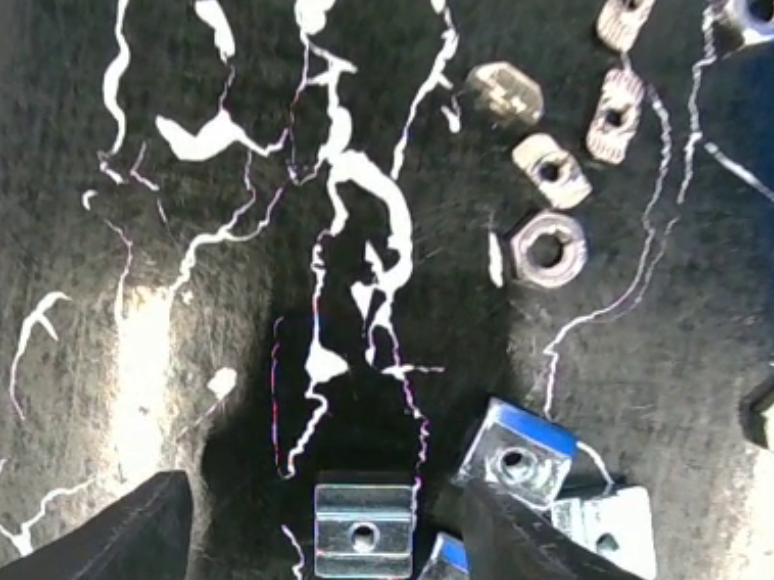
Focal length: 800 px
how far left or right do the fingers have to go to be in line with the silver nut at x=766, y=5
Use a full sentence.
The arm's lateral step to align the jaws with the silver nut at x=766, y=5 is 0.08 m to the right.
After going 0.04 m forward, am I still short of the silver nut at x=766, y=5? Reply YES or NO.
YES.
